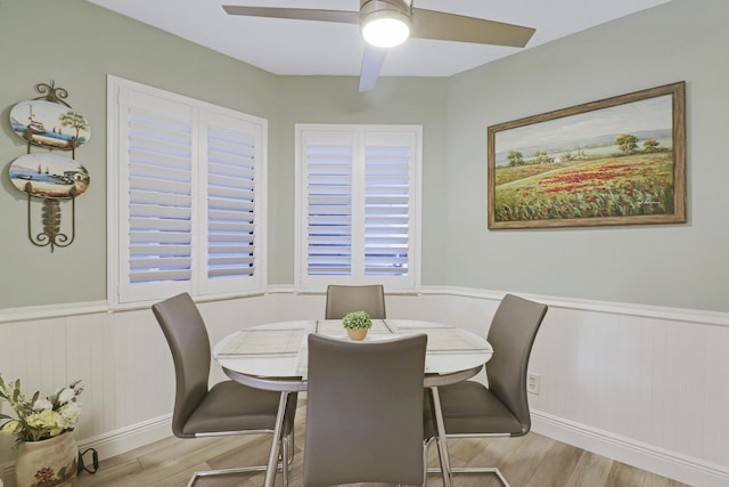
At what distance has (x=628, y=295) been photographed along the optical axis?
87.4 inches

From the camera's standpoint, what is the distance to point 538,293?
2.61 meters

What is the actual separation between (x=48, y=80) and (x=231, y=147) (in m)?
1.11

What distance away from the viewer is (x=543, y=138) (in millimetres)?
2578

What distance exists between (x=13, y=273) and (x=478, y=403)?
2.51 metres

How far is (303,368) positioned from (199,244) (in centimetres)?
161

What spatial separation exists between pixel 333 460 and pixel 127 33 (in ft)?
8.97

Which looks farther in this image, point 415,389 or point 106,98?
point 106,98

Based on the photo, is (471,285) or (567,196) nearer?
(567,196)

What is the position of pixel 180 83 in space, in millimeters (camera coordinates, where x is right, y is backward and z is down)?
(-1306, -2559, -1132)

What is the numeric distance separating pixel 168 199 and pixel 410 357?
6.78 feet

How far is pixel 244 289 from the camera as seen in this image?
2.93m

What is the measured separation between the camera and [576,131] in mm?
2424

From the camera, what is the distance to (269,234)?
309 centimetres

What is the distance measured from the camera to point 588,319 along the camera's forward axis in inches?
93.0

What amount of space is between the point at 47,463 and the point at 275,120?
104 inches

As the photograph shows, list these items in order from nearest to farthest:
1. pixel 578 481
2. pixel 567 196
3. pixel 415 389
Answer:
1. pixel 415 389
2. pixel 578 481
3. pixel 567 196

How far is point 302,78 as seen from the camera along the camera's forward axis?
309 centimetres

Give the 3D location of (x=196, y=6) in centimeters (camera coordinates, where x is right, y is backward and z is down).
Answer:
(-103, -221, -145)

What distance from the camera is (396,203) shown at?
10.2 ft

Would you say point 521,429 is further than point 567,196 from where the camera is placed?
No

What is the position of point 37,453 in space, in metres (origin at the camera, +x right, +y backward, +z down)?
(-1.55, -1.71, 0.99)

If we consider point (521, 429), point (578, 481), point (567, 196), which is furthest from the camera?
point (567, 196)
